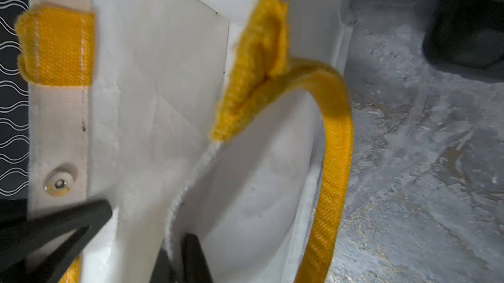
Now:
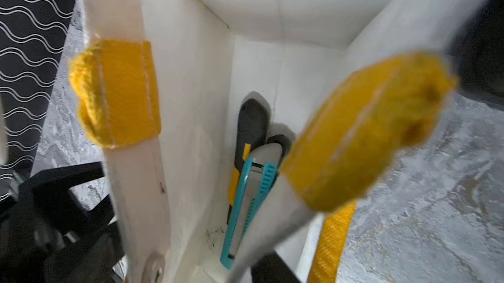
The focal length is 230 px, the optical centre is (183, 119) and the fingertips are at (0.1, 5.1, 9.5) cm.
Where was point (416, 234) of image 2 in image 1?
[404, 208]
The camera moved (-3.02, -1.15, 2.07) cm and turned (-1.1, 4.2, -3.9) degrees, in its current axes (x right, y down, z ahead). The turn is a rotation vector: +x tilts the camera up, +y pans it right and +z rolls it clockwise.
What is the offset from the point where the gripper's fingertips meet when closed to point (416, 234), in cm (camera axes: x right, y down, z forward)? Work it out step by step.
In image 1: (404, 208)
Lens distortion: small
With the camera's turn undone = (404, 208) rotated by (1.1, -4.2, 3.9) degrees = (366, 211)
Shift in x = 366 − 416 = -50 px
Pixels from centre = 366 − 183 = 183 px
Depth = (focal length × move right − pixels from centre × move ahead) / shift = (230 × (-3.02) − 183 × 2.07) / (-50) = (-694.6 − 378.81) / (-50) = -1073.41 / (-50) = 21.5 cm
Right of the camera ≈ 21.9 cm
Down from the camera ≈ 10.0 cm
Offset = (right, down, depth) − fingertips = (21.9, 10.0, 21.5) − (0.1, 5.1, 9.5) = (21.8, 4.9, 12.0) cm
Between the fingers? no
